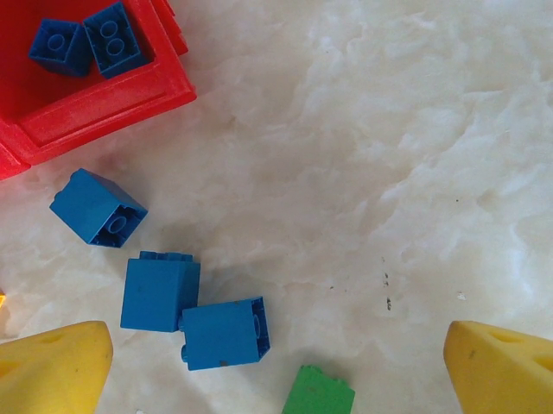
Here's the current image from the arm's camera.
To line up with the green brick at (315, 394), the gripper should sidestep right.
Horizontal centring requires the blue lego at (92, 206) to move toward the right.
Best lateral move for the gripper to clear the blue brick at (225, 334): right.
